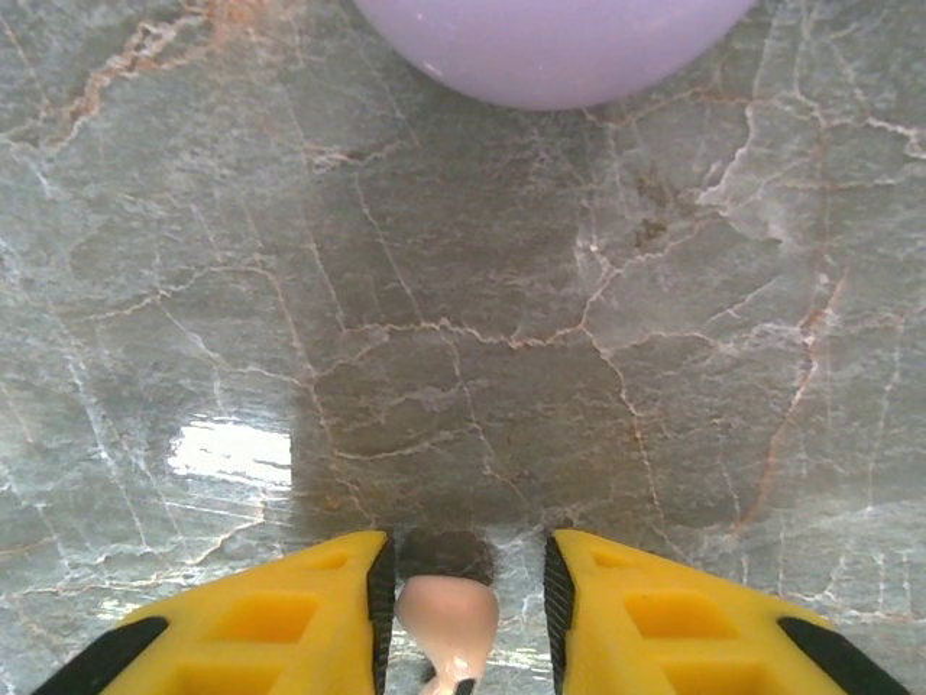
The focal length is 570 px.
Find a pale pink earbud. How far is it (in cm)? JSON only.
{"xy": [449, 614], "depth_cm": 8.5}
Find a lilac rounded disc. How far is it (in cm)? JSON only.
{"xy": [525, 54], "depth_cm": 5.3}
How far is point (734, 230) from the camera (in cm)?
7.5
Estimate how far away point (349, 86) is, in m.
0.071
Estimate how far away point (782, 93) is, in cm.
6.9
